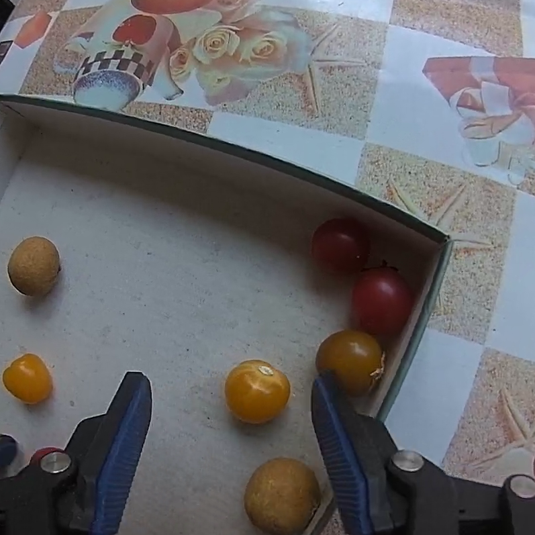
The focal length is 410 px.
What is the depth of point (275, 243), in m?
0.154
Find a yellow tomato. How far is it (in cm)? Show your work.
Pixel: (257, 391)
Edge pixels: (224, 392), (290, 392)
Apparent span = 290 - 224 = 66 px
Actual span ≈ 2.3 cm
Depth = focal length * actual span / apparent span = 410 * 2.3 / 66 = 14.3 cm
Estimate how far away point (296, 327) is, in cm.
14.9
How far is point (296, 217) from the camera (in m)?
0.151
